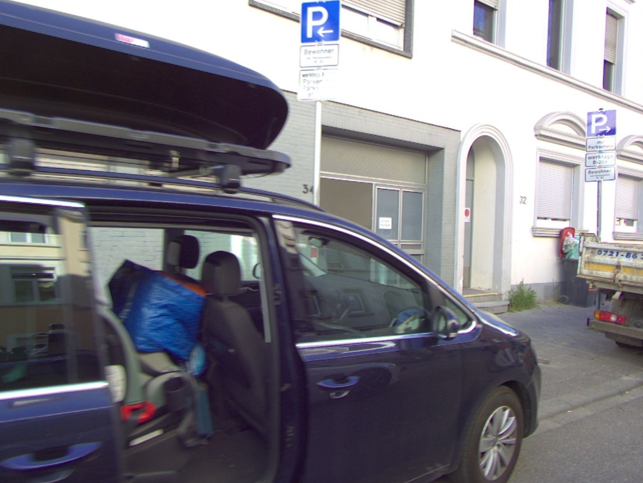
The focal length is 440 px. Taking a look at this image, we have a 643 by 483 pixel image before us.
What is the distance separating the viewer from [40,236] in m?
1.36

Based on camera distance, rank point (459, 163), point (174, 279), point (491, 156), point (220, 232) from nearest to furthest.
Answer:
point (220, 232)
point (174, 279)
point (459, 163)
point (491, 156)

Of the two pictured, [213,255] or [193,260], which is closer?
[213,255]

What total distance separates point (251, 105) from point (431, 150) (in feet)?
20.9

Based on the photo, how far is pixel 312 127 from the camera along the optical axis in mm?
4496

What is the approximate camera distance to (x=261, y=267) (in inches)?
72.6

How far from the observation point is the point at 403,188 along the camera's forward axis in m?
8.30

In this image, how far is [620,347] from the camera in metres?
6.85

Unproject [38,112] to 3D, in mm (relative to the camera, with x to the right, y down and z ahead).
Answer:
(-1433, -630, 2113)

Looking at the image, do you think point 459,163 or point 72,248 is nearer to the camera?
point 72,248

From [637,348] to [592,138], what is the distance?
10.8 ft

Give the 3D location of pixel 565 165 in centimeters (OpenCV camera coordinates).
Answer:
(590, -178, 1117)

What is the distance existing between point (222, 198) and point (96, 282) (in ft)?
2.78

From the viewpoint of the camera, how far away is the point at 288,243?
1.90 metres

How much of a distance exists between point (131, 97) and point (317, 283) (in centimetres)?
216

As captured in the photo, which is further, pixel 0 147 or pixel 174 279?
pixel 174 279

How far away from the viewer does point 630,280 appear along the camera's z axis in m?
5.41

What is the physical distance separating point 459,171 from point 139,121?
7.05 m

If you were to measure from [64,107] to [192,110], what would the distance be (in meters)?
0.69

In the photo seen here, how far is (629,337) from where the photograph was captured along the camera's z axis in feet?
21.1

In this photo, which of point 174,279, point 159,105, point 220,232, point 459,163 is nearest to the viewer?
point 220,232

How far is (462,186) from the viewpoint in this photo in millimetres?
9740

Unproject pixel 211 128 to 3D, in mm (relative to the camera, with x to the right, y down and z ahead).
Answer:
(-683, -670, 2652)
